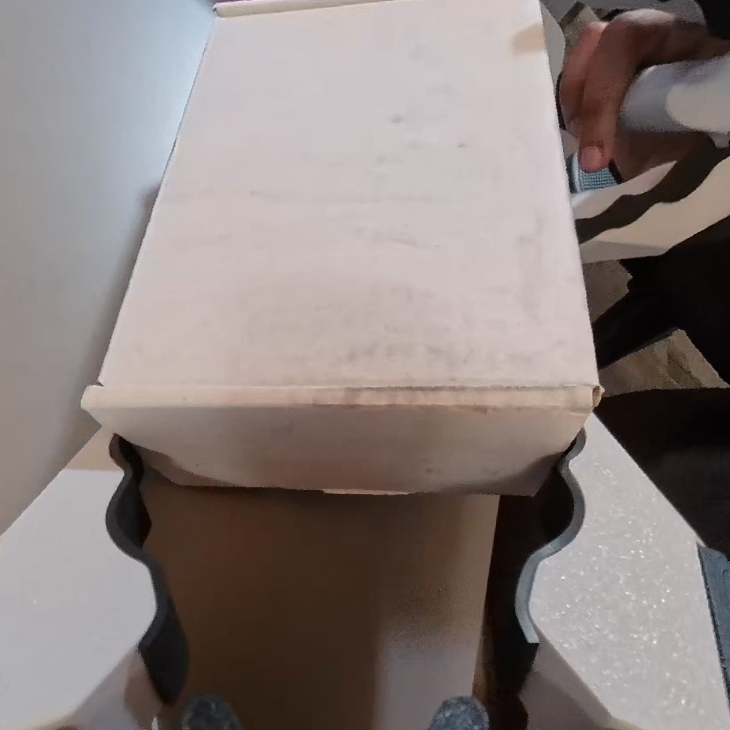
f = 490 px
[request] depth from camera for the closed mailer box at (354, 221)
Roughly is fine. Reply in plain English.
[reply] Looking through the camera, the closed mailer box at (354, 221) is about 12 cm away.
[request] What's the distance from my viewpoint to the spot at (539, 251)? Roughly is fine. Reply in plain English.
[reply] The spot at (539, 251) has a depth from the camera of 12 cm.
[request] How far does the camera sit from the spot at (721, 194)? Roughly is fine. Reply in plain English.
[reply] Seen from the camera, the spot at (721, 194) lies at a depth of 22 cm.
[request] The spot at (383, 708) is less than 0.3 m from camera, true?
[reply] Yes.
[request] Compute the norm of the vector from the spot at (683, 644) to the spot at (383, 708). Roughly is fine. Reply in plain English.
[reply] In the real scene, the spot at (683, 644) and the spot at (383, 708) are separated by 12 cm, point to point.
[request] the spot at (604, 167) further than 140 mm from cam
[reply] Yes.
